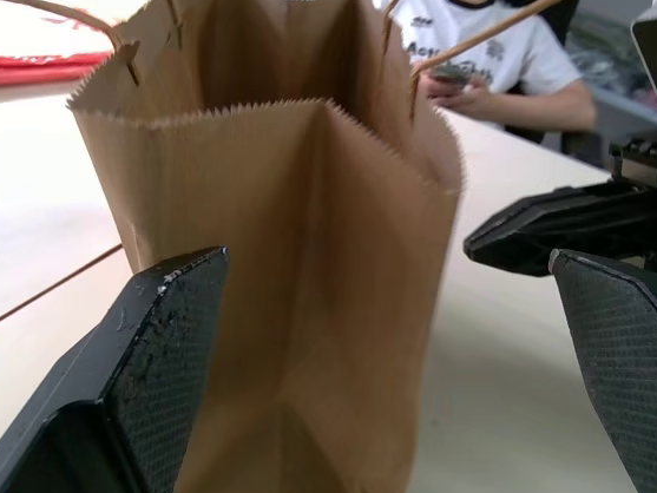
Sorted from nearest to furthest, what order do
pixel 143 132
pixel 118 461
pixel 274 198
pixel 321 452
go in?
pixel 118 461
pixel 143 132
pixel 274 198
pixel 321 452

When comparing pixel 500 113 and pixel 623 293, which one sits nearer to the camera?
pixel 623 293

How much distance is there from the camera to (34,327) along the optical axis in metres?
0.210

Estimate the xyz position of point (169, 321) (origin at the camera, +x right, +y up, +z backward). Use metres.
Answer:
(-0.024, -0.011, -0.072)

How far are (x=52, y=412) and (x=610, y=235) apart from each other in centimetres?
17.5

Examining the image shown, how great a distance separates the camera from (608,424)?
7.9cm

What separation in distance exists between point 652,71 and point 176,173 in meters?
0.180

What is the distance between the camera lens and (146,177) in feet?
0.299

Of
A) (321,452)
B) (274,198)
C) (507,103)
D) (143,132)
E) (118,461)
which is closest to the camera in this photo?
(118,461)

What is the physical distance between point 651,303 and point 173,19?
0.180m

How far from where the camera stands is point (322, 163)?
119 mm

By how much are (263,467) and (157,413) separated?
106 millimetres

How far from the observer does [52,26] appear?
0.458 m

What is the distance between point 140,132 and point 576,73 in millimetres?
1055

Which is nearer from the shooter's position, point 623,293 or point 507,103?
point 623,293

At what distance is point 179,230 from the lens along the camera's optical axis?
0.334 ft

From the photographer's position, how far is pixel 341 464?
0.524ft

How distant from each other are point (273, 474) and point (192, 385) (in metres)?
0.097

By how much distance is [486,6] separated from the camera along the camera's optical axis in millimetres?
885

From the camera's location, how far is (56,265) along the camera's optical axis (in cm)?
24.3

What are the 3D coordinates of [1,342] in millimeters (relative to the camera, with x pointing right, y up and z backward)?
(-139, -41, -201)

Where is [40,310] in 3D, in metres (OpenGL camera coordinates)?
(-0.134, -0.030, -0.218)

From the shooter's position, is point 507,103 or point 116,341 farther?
point 507,103
